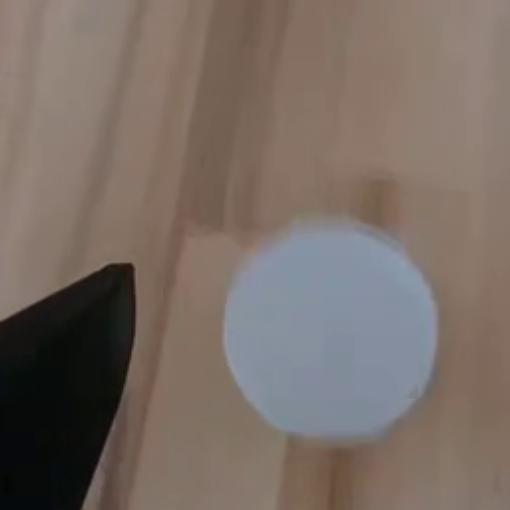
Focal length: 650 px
**Question:** To grasp the white cap at 333,309, what opening width is needed?
**Answer:** 43 millimeters

**Question:** please estimate depth for the white cap at 333,309
**Answer:** 135 millimeters

